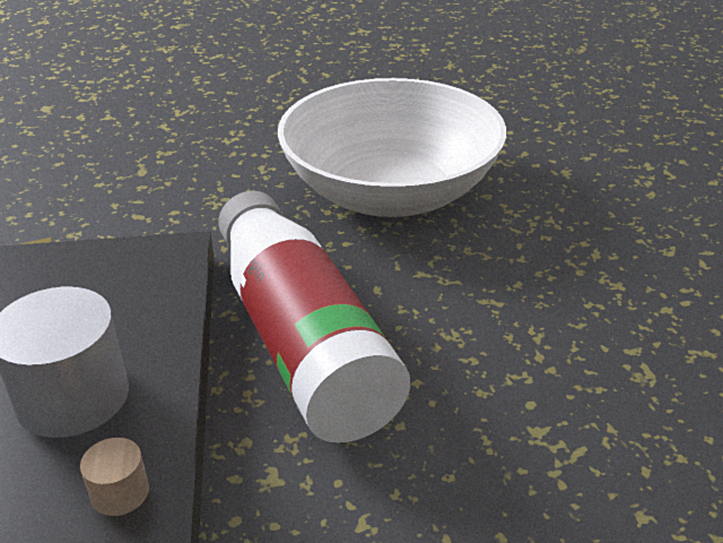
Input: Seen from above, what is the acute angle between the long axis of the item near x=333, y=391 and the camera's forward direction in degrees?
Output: about 23 deg
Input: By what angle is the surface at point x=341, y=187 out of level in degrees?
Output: about 72 deg
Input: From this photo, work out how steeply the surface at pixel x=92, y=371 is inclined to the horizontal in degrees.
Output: about 90 deg
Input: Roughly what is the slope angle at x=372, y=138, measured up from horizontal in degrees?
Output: about 42 deg
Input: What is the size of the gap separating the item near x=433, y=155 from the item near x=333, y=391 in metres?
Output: about 0.02 m
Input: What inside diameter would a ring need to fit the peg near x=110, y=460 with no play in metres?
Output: about 0.02 m
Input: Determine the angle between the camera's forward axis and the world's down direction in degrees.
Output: about 53 deg
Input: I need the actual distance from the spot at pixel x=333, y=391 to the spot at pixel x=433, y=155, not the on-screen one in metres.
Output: about 0.22 m
